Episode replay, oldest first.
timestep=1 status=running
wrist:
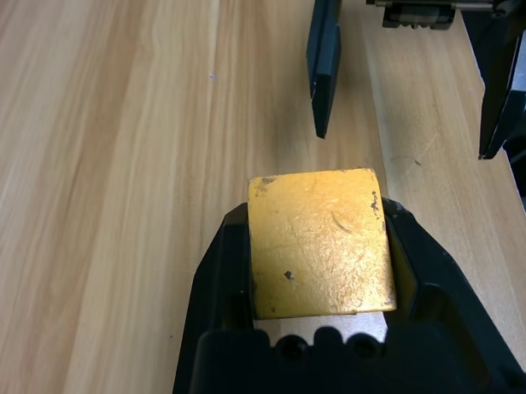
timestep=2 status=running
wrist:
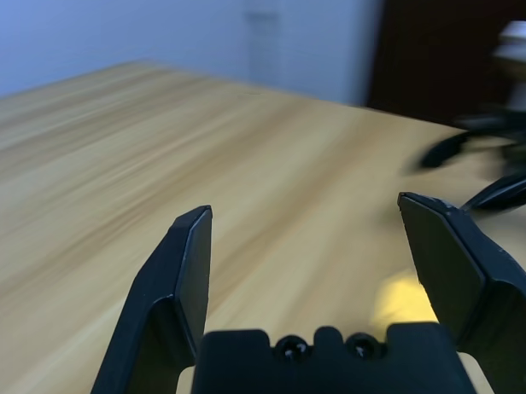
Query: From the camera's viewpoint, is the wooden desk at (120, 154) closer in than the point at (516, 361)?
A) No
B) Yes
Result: A
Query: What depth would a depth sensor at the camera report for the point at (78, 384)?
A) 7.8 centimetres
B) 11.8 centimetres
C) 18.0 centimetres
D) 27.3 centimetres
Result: D
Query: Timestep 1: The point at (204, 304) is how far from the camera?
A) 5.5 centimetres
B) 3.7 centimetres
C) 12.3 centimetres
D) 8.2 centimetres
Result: D
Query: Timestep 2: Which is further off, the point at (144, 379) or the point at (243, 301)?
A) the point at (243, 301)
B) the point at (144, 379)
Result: A
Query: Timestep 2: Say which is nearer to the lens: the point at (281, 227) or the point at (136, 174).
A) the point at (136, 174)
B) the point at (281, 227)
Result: B
